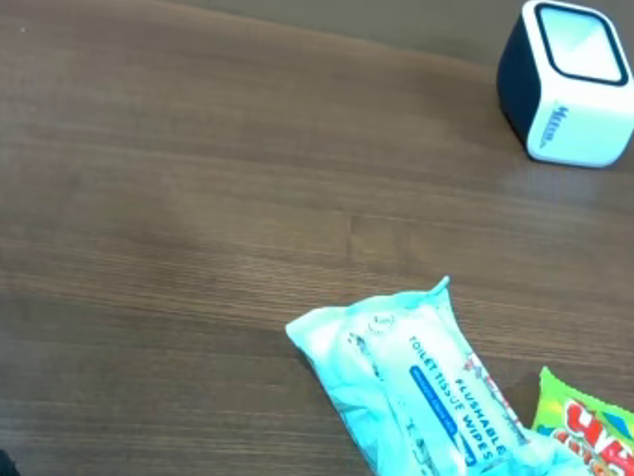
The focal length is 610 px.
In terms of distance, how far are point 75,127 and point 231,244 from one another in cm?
14.5

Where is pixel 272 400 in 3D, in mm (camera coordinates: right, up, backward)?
(-20, -74, -270)

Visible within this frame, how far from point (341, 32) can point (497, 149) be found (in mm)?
209

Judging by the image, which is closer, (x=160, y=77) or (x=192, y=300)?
(x=192, y=300)

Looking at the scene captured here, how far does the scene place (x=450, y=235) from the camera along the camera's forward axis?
0.389 m

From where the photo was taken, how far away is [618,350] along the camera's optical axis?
33.7cm

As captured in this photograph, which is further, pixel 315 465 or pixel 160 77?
pixel 160 77

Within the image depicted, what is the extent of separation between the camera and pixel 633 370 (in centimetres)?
32.6

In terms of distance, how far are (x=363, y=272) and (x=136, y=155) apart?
164mm

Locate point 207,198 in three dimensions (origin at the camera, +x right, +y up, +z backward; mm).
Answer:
(-66, 24, -371)

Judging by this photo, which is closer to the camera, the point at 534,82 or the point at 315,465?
the point at 315,465

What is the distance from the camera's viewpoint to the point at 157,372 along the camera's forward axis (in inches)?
10.63

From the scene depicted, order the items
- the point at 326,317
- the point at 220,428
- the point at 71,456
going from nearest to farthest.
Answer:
1. the point at 71,456
2. the point at 220,428
3. the point at 326,317

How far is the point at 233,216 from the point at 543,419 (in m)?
0.204

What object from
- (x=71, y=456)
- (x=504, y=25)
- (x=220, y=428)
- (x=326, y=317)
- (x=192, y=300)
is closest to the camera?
(x=71, y=456)

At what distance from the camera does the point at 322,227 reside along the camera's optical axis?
0.371 m

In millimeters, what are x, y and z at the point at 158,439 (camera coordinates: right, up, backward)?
(-65, -83, -246)

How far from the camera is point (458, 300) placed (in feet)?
1.127

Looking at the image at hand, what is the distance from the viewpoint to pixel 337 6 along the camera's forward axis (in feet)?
1.911

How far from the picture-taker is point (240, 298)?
1.030 feet

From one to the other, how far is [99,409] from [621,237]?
0.362 meters

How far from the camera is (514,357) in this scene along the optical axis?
0.317 m

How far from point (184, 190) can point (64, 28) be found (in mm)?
226
